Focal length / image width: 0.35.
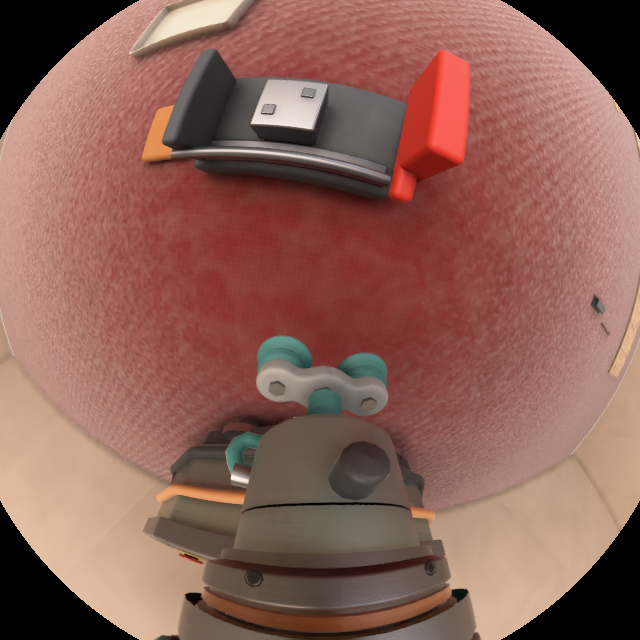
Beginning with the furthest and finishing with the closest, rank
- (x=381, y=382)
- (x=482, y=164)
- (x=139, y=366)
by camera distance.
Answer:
(x=139, y=366)
(x=482, y=164)
(x=381, y=382)

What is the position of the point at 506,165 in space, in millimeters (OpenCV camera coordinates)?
(277, -230, 186)

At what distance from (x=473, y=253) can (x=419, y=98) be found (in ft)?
0.708

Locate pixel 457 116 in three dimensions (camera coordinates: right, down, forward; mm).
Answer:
(83, -122, 74)

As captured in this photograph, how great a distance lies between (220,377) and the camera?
32.0cm

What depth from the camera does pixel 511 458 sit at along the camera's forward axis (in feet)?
1.605

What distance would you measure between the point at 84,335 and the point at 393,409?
2.222 feet

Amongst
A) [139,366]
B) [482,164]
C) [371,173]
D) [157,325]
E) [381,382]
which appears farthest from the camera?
[139,366]

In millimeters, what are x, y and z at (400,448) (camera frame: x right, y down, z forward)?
(169, 270, 391)

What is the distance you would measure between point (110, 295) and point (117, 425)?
464mm

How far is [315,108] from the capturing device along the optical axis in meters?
0.129

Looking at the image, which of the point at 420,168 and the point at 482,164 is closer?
the point at 420,168

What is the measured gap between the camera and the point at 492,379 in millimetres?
327

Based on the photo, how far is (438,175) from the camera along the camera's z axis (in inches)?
8.17

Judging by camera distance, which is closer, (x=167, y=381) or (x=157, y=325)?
(x=157, y=325)

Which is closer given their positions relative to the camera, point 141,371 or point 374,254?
point 374,254

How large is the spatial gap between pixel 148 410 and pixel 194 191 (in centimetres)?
46.1

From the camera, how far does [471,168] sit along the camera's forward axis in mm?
198

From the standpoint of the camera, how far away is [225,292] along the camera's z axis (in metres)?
0.268

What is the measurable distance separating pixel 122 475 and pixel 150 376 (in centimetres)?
66.9

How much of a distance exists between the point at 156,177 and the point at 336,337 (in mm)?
344

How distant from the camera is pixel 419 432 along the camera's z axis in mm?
372

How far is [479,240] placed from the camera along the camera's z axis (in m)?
0.236
